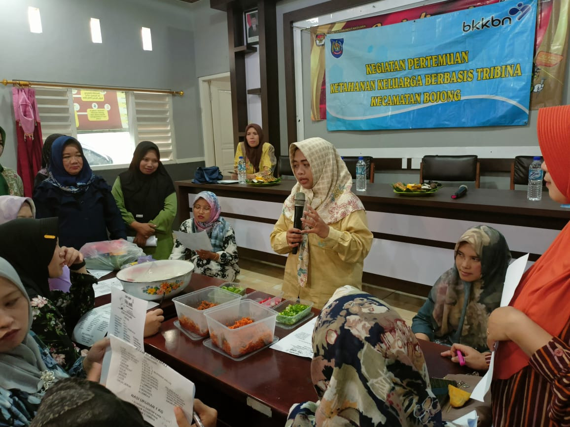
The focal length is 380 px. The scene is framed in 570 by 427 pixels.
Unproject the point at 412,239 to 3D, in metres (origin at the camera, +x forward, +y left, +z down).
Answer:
(2.86, -0.96, 0.19)

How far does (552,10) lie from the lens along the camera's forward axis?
3328 millimetres

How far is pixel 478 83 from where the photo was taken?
3.76 metres

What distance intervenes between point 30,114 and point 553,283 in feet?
17.0

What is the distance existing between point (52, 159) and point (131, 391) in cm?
195

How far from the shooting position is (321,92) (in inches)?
194

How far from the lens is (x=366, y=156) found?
4629 millimetres

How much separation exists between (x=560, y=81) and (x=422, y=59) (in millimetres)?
1289

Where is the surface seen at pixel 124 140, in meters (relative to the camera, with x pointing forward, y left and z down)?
(5.48, 2.31, -1.06)

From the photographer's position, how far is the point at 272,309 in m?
1.41

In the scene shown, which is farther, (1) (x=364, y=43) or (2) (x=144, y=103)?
(2) (x=144, y=103)

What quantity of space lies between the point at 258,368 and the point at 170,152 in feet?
17.7

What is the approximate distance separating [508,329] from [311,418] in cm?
47

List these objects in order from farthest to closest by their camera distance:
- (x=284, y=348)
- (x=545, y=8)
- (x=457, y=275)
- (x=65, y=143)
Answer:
(x=545, y=8), (x=65, y=143), (x=457, y=275), (x=284, y=348)

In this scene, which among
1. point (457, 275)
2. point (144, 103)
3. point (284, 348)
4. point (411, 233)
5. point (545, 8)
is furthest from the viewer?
point (144, 103)

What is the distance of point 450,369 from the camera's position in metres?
1.11

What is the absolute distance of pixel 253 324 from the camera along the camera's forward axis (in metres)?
1.19

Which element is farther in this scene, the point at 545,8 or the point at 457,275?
the point at 545,8

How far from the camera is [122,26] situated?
5.22 m

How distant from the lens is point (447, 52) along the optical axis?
3883 mm

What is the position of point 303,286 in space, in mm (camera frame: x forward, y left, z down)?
(1997, -97, 384)

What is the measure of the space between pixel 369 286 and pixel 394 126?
6.61ft
